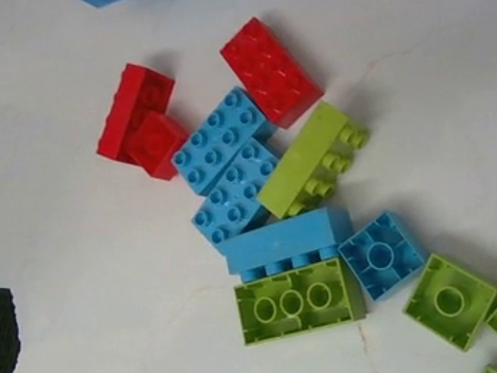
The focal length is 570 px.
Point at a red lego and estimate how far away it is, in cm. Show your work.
Position in the image: (281, 90)
Edge pixels: (247, 91), (290, 55)
Apparent span = √((290 - 247)² + (91 - 55)²) = 56 px
True span ≈ 3.3 cm
Distance from the camera = focal length · true span / apparent span = 570 · 3.3 / 56 = 33.6 cm
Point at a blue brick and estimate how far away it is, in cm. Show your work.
Position in the image: (383, 255)
Edge pixels: (356, 275), (411, 235)
Apparent span = √((411 - 356)² + (275 - 235)²) = 68 px
True span ≈ 3.4 cm
Distance from the camera = focal length · true span / apparent span = 570 · 3.4 / 68 = 28.5 cm
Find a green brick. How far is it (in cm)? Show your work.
Position in the image: (451, 300)
Edge pixels: (434, 330), (466, 271)
Apparent span = √((466 - 434)² + (330 - 271)²) = 67 px
True span ≈ 3.1 cm
Distance from the camera = focal length · true span / apparent span = 570 · 3.1 / 67 = 26.4 cm
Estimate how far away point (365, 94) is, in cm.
31.9
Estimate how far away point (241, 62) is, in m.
0.342
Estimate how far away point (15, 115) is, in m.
0.472
